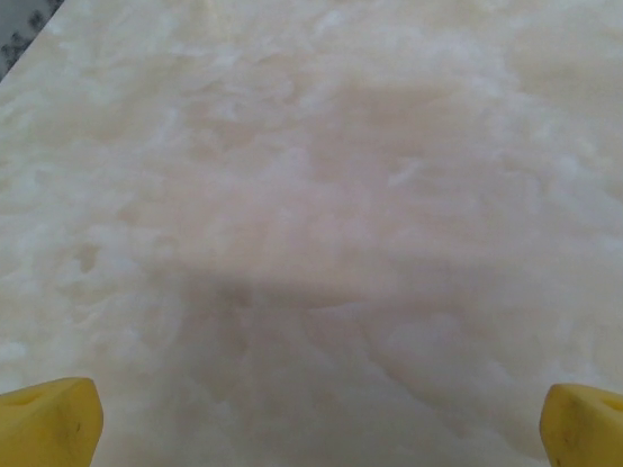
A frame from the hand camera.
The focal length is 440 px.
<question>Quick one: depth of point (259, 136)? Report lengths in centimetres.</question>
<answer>About 20.2 centimetres from the camera.</answer>
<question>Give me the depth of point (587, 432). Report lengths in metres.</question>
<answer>I'd estimate 0.079 metres.</answer>
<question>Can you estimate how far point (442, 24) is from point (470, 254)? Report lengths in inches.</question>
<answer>My estimate is 5.0 inches.</answer>
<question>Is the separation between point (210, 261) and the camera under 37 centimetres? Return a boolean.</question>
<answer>true</answer>
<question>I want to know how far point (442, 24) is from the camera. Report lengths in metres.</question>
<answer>That's 0.221 metres.</answer>
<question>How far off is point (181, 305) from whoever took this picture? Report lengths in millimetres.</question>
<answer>The depth is 167 millimetres.</answer>
